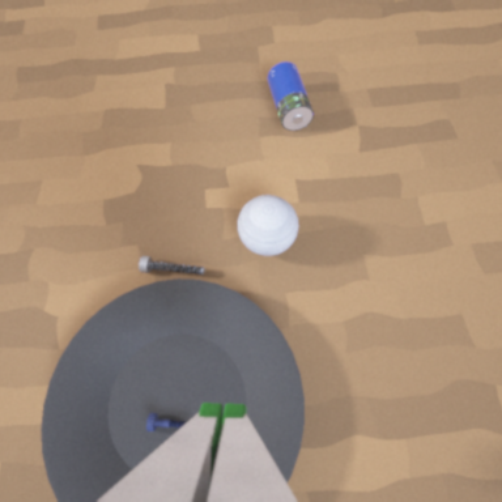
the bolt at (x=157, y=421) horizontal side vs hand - left
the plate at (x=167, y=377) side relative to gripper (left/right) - left
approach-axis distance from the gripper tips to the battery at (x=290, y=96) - 14.1 cm
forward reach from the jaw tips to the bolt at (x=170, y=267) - 10.3 cm
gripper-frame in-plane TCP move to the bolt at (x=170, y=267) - left 4.3 cm, then up 6.0 cm
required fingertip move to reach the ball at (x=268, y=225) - right 2.1 cm, then up 8.6 cm, then forward 8.1 cm
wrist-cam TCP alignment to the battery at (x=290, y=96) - right 4.1 cm, then up 19.1 cm
